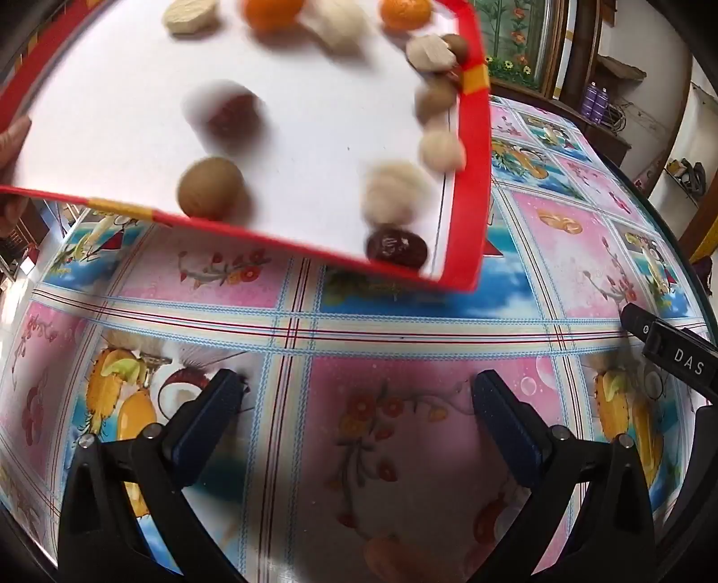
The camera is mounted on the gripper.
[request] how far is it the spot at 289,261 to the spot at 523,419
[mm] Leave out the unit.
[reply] 137
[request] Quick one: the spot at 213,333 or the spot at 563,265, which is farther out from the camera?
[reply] spot at 563,265
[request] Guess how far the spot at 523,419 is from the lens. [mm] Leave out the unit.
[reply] 70
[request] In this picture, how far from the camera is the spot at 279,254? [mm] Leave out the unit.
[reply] 157
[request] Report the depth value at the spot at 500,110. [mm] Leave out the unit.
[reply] 353
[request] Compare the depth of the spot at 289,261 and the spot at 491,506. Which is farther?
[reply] spot at 289,261
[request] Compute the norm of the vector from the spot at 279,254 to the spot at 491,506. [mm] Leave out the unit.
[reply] 168
